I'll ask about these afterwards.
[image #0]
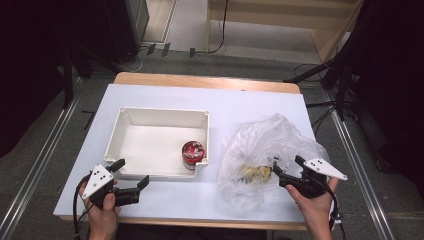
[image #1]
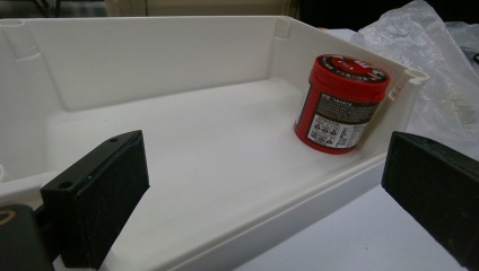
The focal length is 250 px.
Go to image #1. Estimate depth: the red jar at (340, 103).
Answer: About 20.0 centimetres from the camera.
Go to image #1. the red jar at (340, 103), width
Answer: Around 5.8 centimetres across.
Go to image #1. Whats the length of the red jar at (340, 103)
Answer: Probably 8.6 centimetres.
